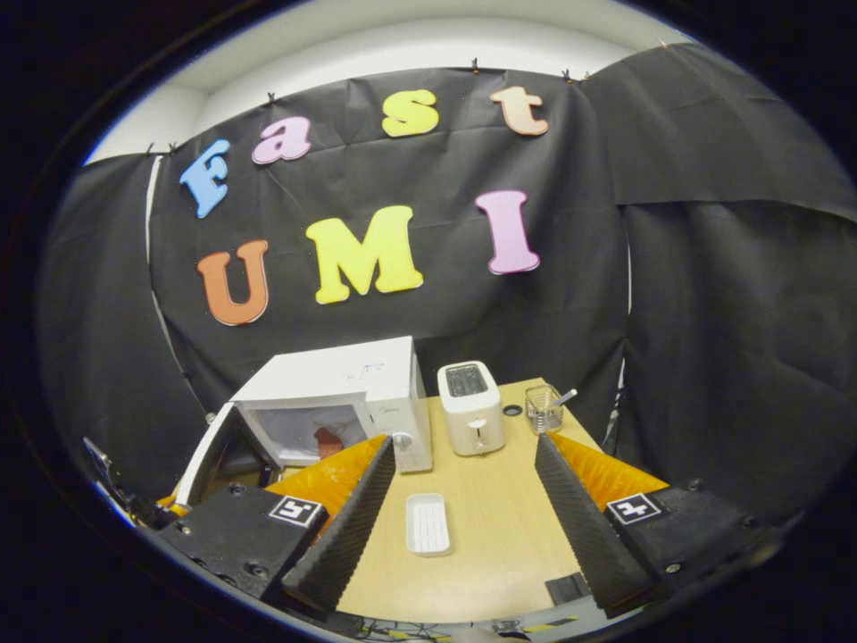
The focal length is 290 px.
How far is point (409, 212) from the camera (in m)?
0.84
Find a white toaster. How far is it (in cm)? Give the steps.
Position in the image: (469, 391)
Opposite edges: (445, 413), (500, 402)
Span in the image = √((500 − 445)² + (413 − 402)²) = 56 px
Actual span ≈ 11.7 cm
Depth = focal length × actual span / span in the image = 290 × 11.7 / 56 = 60.6 cm
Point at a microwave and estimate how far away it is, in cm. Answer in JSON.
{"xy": [345, 389], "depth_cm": 49.8}
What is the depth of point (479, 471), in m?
0.55
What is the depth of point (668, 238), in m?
0.69
